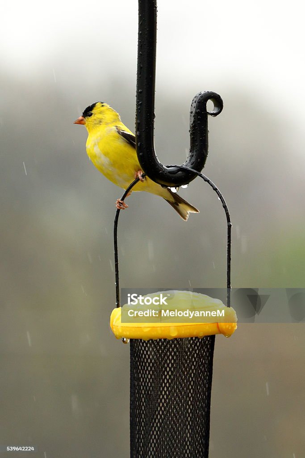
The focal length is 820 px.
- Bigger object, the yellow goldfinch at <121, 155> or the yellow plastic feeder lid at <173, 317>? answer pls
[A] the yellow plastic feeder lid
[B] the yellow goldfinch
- B
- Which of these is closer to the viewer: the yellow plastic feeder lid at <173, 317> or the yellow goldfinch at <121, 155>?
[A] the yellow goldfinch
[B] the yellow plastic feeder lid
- B
